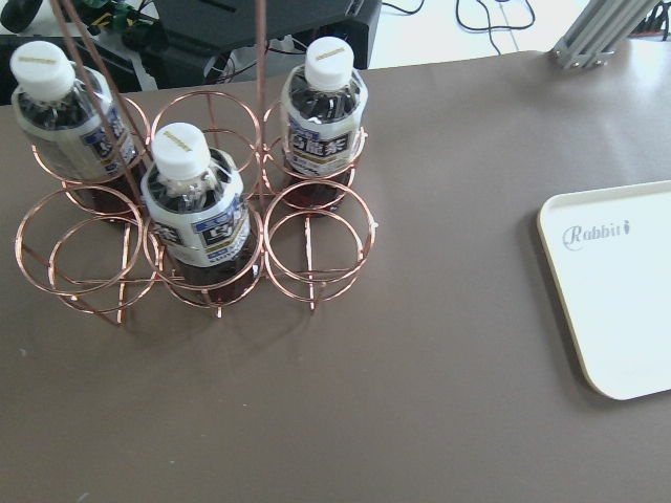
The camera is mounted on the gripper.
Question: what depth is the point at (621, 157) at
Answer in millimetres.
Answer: around 579 millimetres

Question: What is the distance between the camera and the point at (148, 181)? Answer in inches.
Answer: around 12.3 inches

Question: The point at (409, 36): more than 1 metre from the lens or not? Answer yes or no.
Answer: no

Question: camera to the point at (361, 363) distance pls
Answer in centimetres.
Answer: around 46.3 centimetres

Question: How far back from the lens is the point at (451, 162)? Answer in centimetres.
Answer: around 54.7 centimetres

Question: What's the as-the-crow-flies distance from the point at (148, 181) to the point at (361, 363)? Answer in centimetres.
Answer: around 25.7 centimetres

